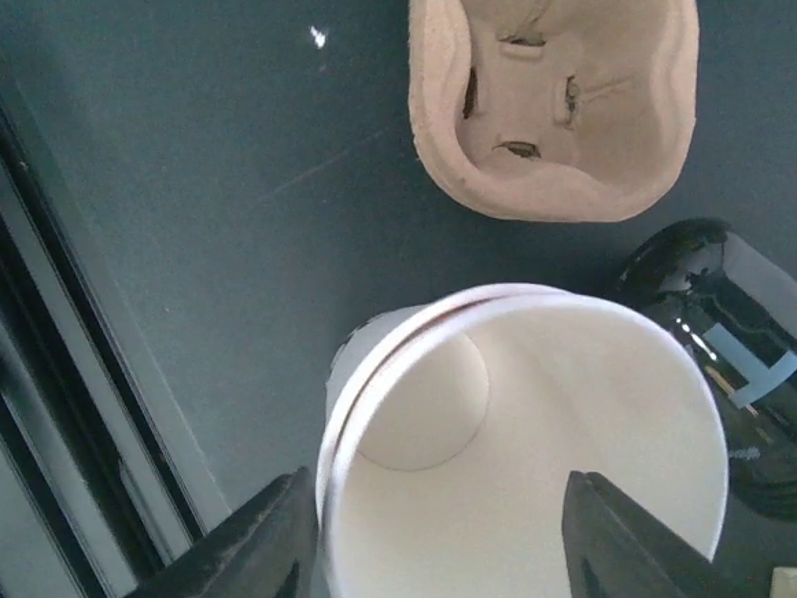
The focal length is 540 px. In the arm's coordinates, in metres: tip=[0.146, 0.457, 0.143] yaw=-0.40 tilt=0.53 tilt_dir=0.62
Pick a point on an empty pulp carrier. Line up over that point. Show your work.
Empty pulp carrier: pixel (553, 92)
Where the gripper would land: (344, 393)
Gap right in the image ≈ 0.087 m
Gap up in the image ≈ 0.126 m
Image right, in the arm's axes = (cos(yaw), sin(yaw)) = (cos(-0.40), sin(-0.40)) = (0.921, -0.389)
Image up, in the arm's axes = (-sin(yaw), cos(yaw)) = (0.389, 0.921)
Move = gap right * image right + gap up * image up = 0.087 * (0.921, -0.389) + 0.126 * (0.389, 0.921) = (0.129, 0.082) m
Goal = tip + move = (0.146, 0.457) + (0.129, 0.082) = (0.275, 0.539) m
Length of the move = sqrt(0.129^2 + 0.082^2) = 0.153 m
Lined up before moving (within 0.02 m)? 0.153 >= 0.02, so no
